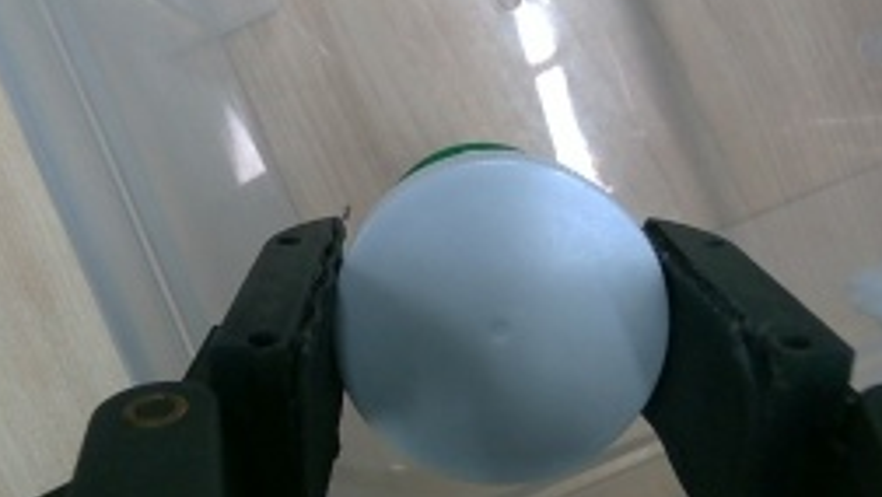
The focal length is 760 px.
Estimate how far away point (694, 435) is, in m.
0.083
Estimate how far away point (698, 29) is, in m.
0.186
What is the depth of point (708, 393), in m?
0.081
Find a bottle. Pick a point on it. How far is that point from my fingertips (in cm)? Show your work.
Where the fingertips would meet: at (485, 274), depth ≈ 11.2 cm
Bottle: at (498, 320), depth ≈ 8.7 cm
Forward = object depth - fingertip depth = 8.7 - 11.2 = -2.5 cm
Right of the fingertips ≈ -0.1 cm
Down from the fingertips ≈ 0.4 cm
Total distance = √(forward² + right² + down²) = √((-2.5)² + (-0.1)² + 0.4²) = 2.5 cm
